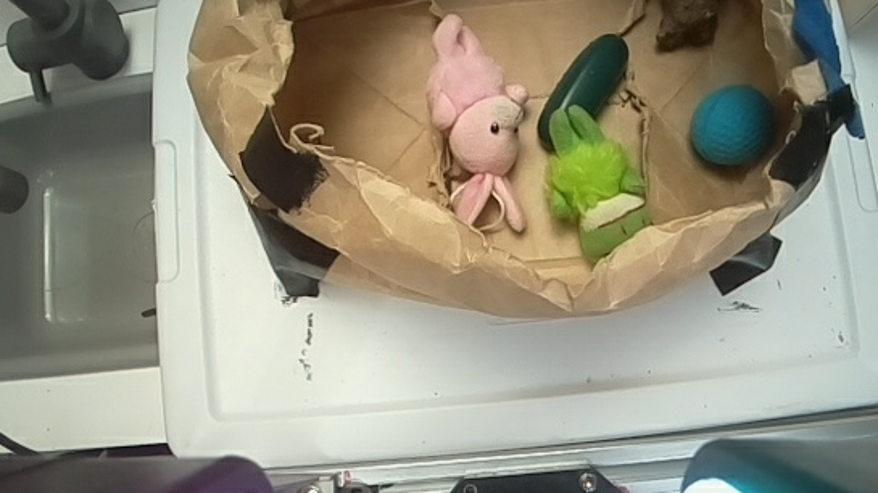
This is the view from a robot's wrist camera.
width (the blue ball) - 40 mm
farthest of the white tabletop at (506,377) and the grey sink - the grey sink
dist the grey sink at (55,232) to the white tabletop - 344 mm
